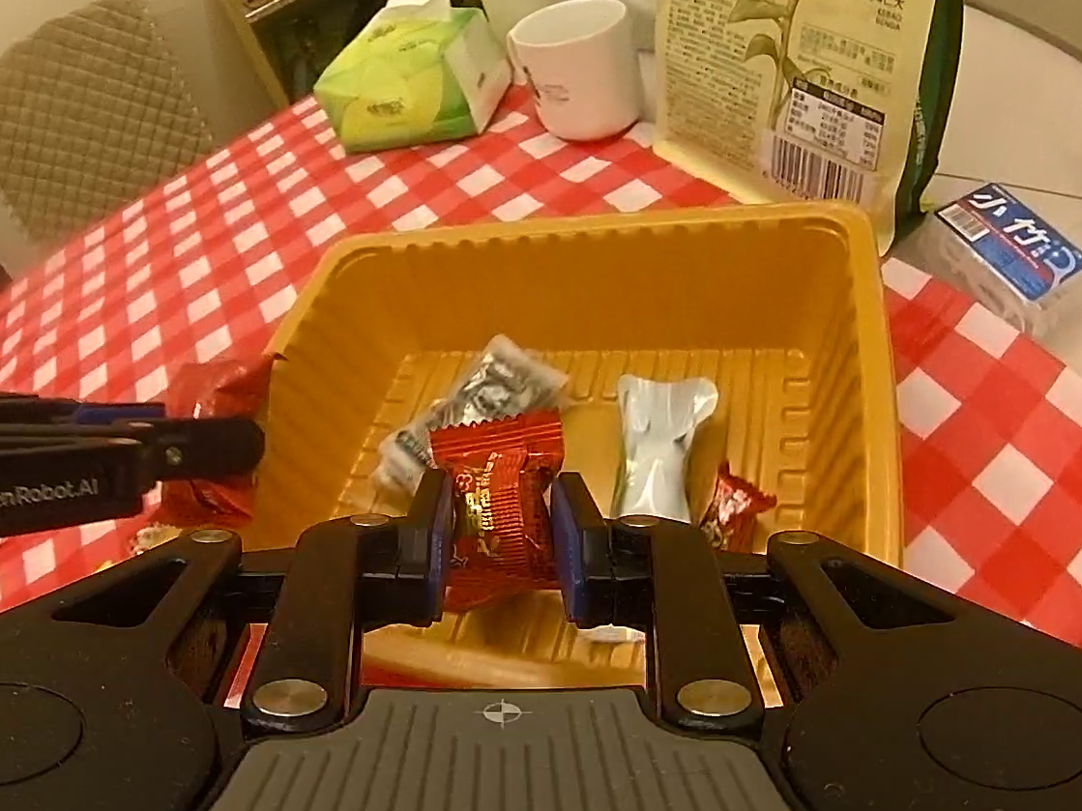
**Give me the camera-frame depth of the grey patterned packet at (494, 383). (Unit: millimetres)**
About 336 millimetres.

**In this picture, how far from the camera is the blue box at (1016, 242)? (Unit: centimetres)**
Roughly 28.8 centimetres from the viewpoint.

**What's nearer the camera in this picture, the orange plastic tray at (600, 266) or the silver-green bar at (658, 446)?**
The silver-green bar.

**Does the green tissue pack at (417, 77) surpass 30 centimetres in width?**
no

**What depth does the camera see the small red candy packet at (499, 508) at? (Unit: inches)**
Roughly 5.3 inches.

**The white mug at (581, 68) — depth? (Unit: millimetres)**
469 millimetres or so.

